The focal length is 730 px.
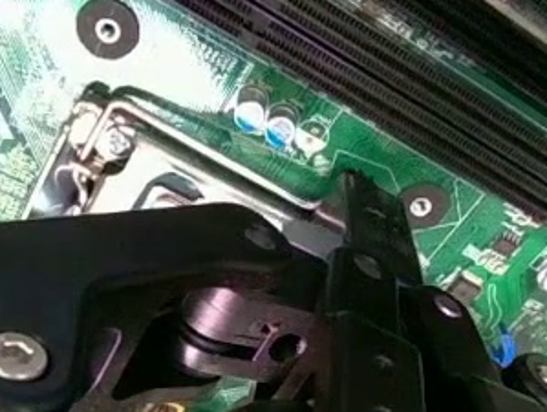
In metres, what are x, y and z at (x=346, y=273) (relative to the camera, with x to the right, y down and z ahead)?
(0.012, 0.011, 0.117)

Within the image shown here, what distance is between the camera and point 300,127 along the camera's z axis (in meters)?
0.153

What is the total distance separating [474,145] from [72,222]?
0.284 feet

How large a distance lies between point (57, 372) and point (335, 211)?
0.279ft

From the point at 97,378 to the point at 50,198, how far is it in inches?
2.73

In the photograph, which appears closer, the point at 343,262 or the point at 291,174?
the point at 343,262

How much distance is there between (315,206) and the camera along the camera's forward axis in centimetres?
16.2

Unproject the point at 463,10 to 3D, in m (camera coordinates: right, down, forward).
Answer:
(0.035, -0.036, 0.136)

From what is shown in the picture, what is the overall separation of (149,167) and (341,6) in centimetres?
5.1

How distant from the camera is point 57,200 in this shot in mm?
159

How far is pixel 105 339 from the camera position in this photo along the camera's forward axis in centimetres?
9.7

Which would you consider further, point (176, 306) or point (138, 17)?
point (138, 17)

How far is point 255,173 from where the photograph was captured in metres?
0.158

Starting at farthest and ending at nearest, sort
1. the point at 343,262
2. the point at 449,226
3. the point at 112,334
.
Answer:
the point at 449,226 > the point at 343,262 > the point at 112,334

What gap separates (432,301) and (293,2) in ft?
0.197

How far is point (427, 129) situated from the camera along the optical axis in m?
0.149

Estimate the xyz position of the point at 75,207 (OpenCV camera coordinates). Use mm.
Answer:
(-43, 1, 160)

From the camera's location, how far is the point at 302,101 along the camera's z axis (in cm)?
15.0

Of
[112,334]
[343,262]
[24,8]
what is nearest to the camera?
[112,334]

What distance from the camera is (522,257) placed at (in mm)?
168

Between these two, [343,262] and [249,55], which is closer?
[343,262]

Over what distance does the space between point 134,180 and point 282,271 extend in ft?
0.171

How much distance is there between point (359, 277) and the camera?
118mm
